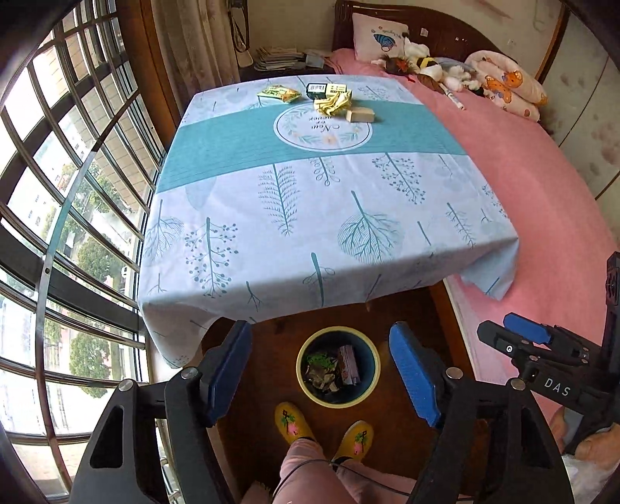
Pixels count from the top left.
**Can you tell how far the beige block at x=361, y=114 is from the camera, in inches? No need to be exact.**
16 in

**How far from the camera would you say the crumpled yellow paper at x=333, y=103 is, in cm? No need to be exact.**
41 cm

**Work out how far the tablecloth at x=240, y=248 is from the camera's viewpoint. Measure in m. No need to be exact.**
0.30 m

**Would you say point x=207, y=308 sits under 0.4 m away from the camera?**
Yes

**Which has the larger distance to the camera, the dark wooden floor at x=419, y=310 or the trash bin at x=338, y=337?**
The dark wooden floor

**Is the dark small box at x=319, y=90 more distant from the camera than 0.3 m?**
Yes

